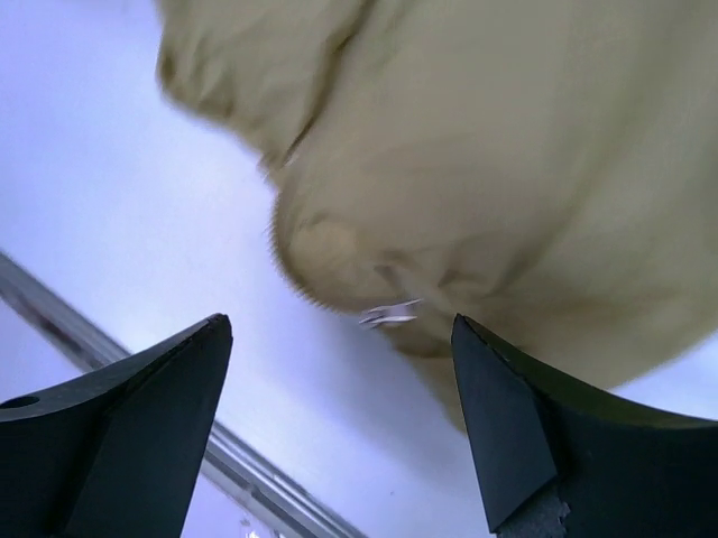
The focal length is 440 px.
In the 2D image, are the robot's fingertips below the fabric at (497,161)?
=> yes
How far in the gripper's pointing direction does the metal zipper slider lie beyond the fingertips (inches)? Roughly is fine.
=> 2 in
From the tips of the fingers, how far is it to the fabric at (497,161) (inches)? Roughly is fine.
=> 3 in
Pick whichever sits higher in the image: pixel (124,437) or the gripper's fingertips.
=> the gripper's fingertips
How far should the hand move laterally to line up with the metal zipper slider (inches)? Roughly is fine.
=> right 1 in
